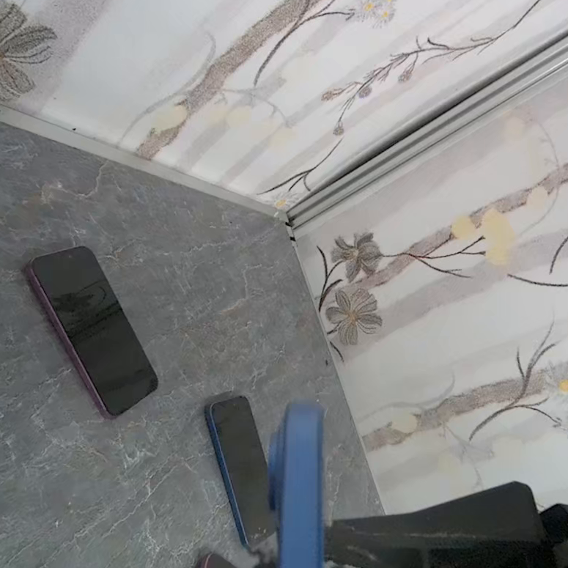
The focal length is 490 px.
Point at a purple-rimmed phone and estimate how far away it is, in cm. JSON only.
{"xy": [92, 330], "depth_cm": 43.7}
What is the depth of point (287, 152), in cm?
79.1
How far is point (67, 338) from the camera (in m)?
0.414
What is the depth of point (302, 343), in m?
0.778
